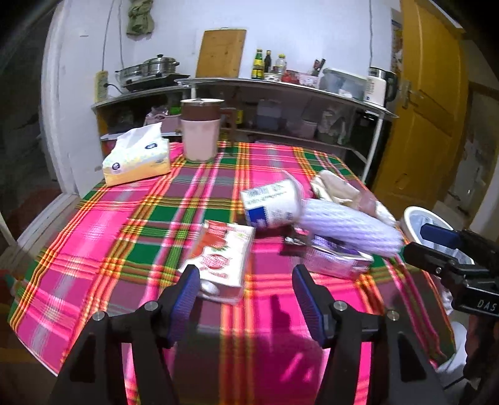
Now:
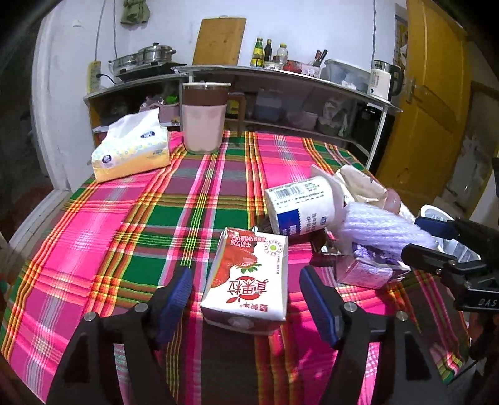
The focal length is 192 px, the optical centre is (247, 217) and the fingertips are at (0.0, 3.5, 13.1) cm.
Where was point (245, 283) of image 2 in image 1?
[214, 258]
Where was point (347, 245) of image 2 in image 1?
[309, 236]
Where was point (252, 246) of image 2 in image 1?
[224, 234]
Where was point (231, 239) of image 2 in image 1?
[209, 228]
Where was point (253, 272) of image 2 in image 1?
[221, 252]
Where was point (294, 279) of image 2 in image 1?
[262, 265]
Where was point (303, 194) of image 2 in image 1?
[269, 194]
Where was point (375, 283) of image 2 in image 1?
[338, 270]
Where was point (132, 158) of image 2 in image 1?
[137, 166]
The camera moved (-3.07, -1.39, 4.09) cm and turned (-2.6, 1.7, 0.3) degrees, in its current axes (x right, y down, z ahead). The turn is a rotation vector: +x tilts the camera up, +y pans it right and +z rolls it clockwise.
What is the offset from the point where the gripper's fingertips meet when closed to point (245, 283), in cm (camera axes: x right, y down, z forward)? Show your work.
In image 1: (214, 258)
Lens distortion: small
With the camera's turn undone = (214, 258) rotated by (2.6, -1.7, -0.3) degrees = (209, 249)
Shift in x = 209 - 245 = -36 px
Pixels from centre = 209 - 247 = -38 px
Depth = (focal length * move right - pixels from centre * move ahead) / shift = (192 * (-3.07) - (-38) * 4.09) / (-36) = (-589.44 - (-155.42)) / (-36) = -434.02 / (-36) = 12.1 cm
Right of the camera = (x - centre x) * depth / focal length = (245 - 247) * 12.1 / 192 = -0.1 cm
Down from the camera = (y - centre y) * depth / focal length = (283 - 217) * 12.1 / 192 = 4.2 cm
Offset = (right, down, depth) - fingertips = (-0.1, 4.2, 12.1) - (0.0, 3.5, 13.1) = (-0.1, 0.7, -1.0) cm
Between the fingers? yes
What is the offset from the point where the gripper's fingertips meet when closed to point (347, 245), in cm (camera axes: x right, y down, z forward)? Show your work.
In image 1: (309, 236)
Lens distortion: too large to triangulate
Depth: about 14.9 cm
Right of the camera: about 8.6 cm
Down from the camera: about 2.4 cm
Offset = (right, down, depth) - fingertips = (8.6, 2.4, 14.9) - (0.0, 3.5, 13.1) = (8.6, -1.1, 1.8) cm
Between the fingers? no
